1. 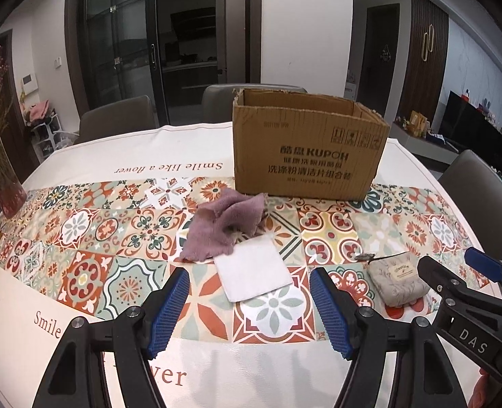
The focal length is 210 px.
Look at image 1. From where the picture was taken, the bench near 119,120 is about 62cm away.
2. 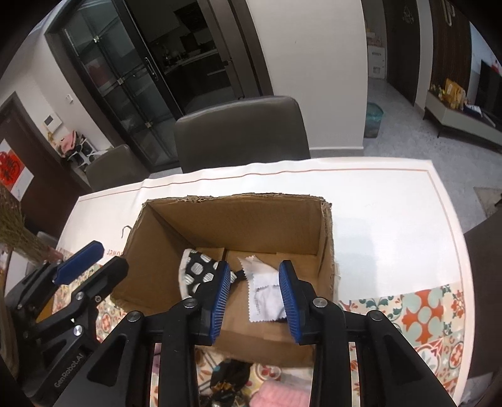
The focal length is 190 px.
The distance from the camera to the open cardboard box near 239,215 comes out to 22cm.
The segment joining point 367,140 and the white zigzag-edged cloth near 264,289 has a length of 165cm.
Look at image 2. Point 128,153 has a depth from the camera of 54cm.
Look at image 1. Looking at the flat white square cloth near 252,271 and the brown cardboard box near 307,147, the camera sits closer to the flat white square cloth.
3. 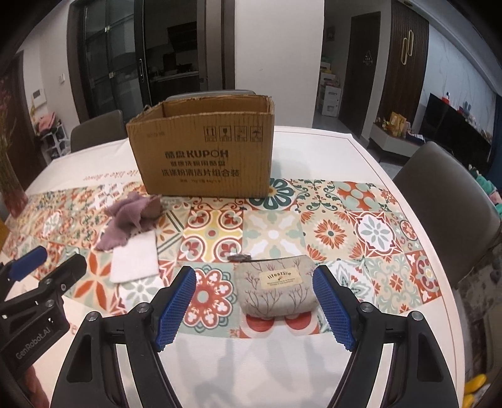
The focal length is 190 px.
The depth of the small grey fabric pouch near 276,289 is 20cm.
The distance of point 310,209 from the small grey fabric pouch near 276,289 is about 17cm.
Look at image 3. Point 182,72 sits 251cm from the camera.
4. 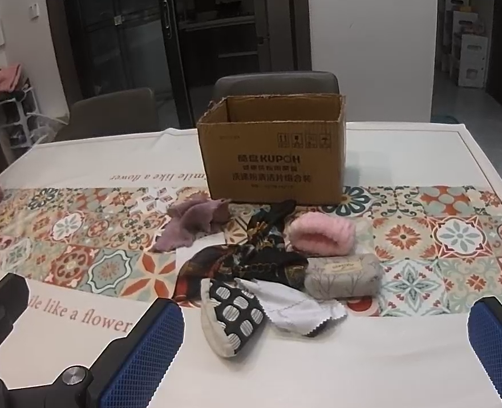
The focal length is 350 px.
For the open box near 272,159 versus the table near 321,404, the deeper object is the open box.
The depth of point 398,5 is 129cm.
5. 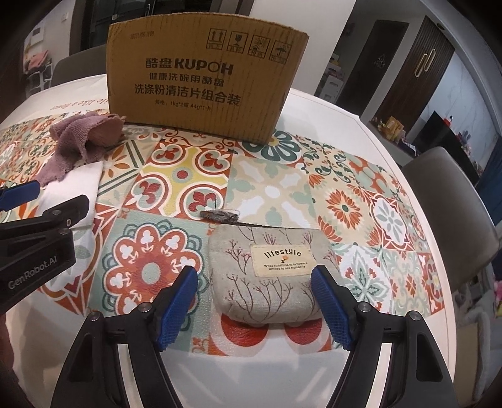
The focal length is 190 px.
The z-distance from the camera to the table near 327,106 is 46cm.
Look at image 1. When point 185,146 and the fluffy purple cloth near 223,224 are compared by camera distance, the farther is point 185,146.
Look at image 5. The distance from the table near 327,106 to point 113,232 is 57cm.
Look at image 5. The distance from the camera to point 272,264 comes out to 13cm.
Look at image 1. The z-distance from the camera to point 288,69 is 115cm.
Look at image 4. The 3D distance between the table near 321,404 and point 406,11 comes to 157cm.
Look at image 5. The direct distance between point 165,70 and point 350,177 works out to 28cm.
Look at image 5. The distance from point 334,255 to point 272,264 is 5cm.
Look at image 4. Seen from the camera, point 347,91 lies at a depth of 160cm.
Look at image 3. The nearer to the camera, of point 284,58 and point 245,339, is point 245,339.
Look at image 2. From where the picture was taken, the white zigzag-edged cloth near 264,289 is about 26cm away.
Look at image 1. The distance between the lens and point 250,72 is 118cm.
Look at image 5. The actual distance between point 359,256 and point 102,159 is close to 30cm.
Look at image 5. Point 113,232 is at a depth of 12cm.
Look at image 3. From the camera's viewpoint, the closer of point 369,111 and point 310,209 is point 310,209.
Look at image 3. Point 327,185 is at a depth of 37cm.
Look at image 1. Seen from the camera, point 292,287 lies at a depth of 23cm.
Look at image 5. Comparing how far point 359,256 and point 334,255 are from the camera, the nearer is point 334,255.
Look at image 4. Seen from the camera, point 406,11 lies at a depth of 129cm.
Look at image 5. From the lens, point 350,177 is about 26cm away.
